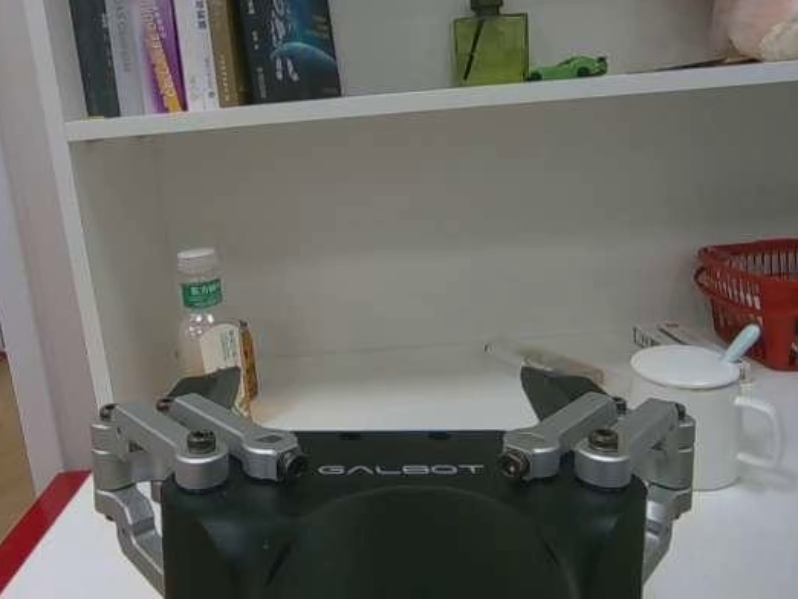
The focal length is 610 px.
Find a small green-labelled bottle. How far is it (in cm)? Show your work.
Pixel: (489, 37)
Opposite edges: (454, 38), (528, 38)
Size in the image = 528 - 454 = 74 px
Real size ≈ 8.9 cm
Depth = focal length · real size / size in the image = 610 · 8.9 / 74 = 73.4 cm
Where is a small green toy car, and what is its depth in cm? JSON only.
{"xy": [574, 67], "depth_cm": 59.1}
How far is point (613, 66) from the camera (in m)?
0.756
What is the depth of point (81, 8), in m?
0.598
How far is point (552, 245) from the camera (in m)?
0.825
